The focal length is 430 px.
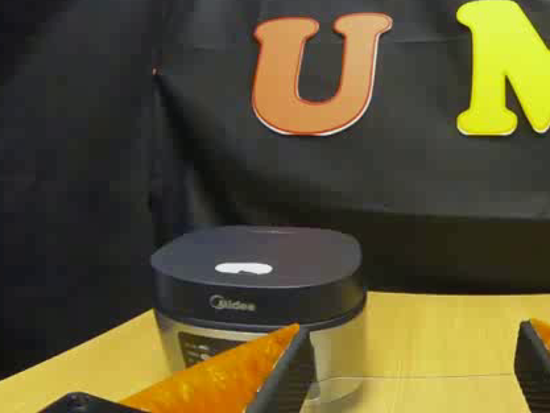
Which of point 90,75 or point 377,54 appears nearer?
point 377,54

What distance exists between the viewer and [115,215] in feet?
3.227

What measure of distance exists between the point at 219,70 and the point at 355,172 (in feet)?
1.385

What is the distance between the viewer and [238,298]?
342mm

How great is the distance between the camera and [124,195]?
3.270 ft

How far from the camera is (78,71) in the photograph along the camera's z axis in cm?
87.8

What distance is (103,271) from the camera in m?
0.971

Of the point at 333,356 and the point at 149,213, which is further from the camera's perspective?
the point at 149,213

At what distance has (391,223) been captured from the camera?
77.5 cm

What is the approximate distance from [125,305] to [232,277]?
2.539ft

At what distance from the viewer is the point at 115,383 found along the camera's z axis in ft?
1.436

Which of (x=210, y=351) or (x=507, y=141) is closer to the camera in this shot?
(x=210, y=351)

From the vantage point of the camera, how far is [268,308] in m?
0.341

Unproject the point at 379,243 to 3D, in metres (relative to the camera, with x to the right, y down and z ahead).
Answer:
(0.200, 0.084, 0.799)

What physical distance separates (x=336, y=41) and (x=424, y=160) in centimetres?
33.8

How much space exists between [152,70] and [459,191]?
81.1cm

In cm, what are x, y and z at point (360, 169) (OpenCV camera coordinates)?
(16.4, -8.0, 78.8)

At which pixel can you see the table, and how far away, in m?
(439, 327), 0.609 m

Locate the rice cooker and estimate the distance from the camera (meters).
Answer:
(257, 305), 0.341 meters
